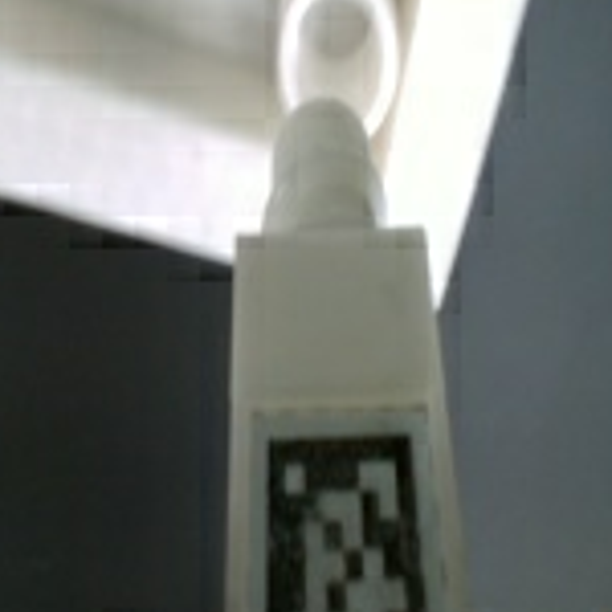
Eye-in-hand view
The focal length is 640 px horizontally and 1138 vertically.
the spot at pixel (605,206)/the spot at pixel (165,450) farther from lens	spot at pixel (165,450)
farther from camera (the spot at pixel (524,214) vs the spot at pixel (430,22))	spot at pixel (524,214)
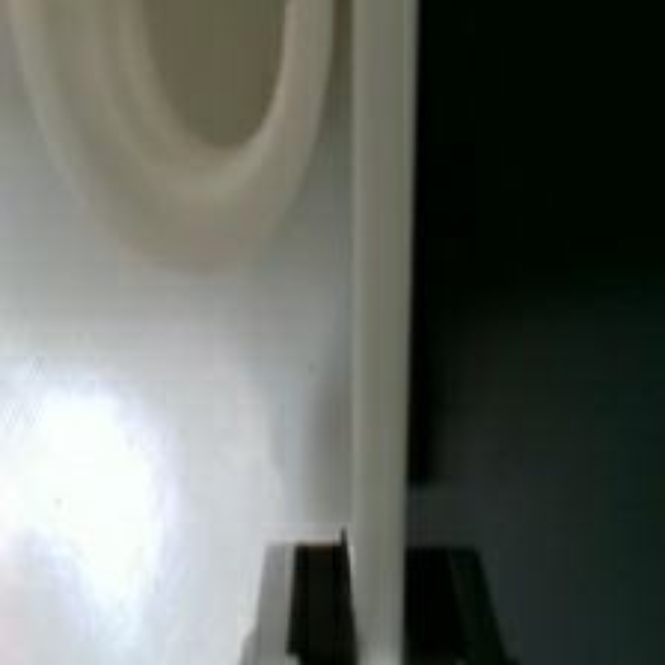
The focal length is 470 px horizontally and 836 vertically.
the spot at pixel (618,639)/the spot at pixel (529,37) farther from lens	spot at pixel (618,639)
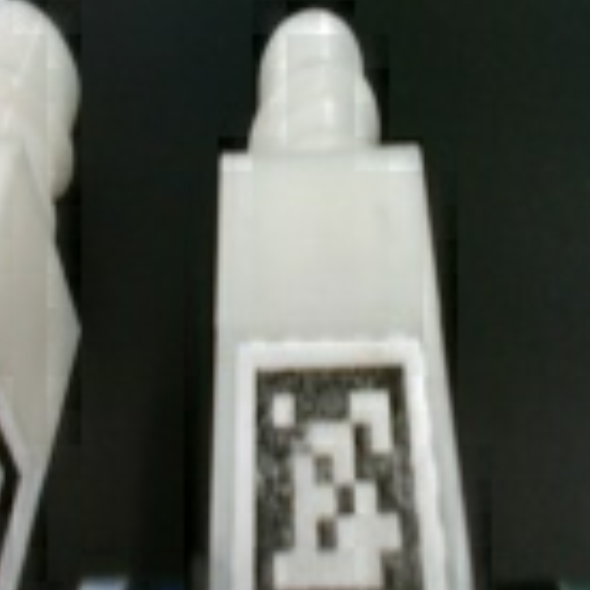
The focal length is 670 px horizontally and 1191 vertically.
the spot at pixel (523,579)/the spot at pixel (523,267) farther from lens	spot at pixel (523,267)
